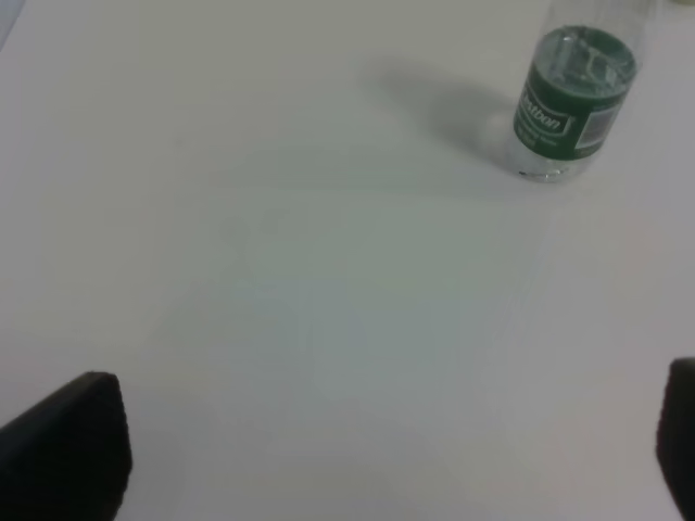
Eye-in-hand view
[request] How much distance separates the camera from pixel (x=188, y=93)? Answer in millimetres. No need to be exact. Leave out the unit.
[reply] 471
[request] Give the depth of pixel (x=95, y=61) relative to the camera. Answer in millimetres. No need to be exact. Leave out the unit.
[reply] 490
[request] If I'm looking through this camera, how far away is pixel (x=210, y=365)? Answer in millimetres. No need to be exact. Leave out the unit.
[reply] 338
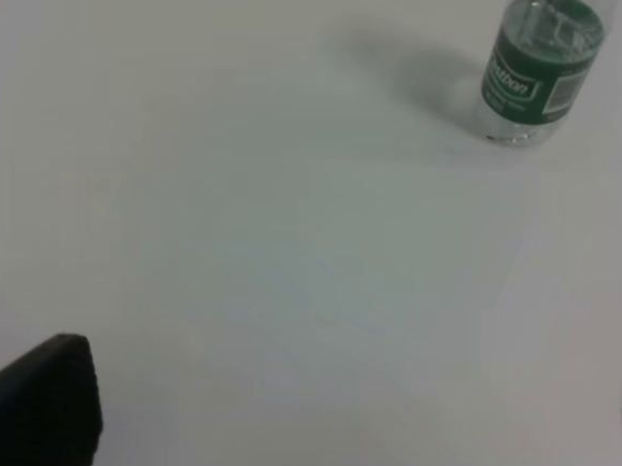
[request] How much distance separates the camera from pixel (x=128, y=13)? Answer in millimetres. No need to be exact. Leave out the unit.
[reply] 496
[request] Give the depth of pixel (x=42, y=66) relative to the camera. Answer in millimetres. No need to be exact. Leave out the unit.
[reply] 461
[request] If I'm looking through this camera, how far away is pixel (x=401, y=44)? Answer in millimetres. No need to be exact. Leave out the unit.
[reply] 478
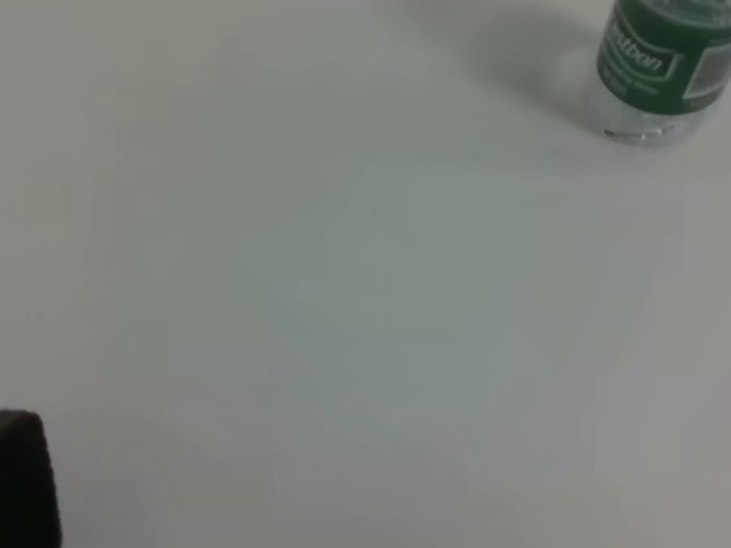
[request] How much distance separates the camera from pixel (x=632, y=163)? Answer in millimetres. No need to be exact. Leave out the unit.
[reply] 418
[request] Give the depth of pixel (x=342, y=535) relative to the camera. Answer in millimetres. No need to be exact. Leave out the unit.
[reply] 310
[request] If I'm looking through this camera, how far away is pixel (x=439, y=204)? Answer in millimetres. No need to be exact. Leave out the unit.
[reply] 400
